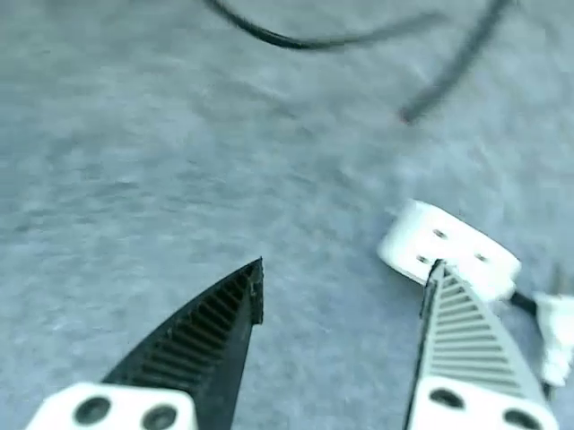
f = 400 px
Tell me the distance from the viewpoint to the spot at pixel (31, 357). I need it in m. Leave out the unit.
0.177
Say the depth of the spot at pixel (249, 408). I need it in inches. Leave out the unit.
7.1
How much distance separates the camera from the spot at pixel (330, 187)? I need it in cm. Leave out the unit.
17.4
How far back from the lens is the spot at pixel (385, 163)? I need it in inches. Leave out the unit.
6.8
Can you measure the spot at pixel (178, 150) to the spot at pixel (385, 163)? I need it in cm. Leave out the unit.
8.8
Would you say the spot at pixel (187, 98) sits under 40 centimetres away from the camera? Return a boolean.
true
